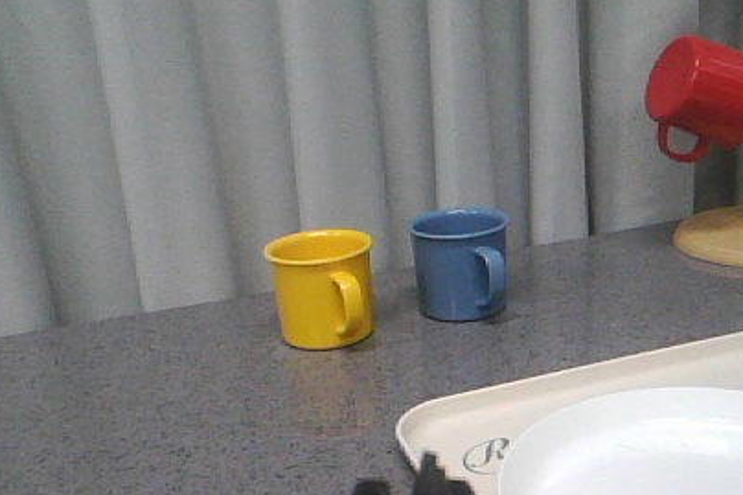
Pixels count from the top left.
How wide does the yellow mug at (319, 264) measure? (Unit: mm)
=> 67 mm
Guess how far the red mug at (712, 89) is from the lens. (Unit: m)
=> 0.671 m
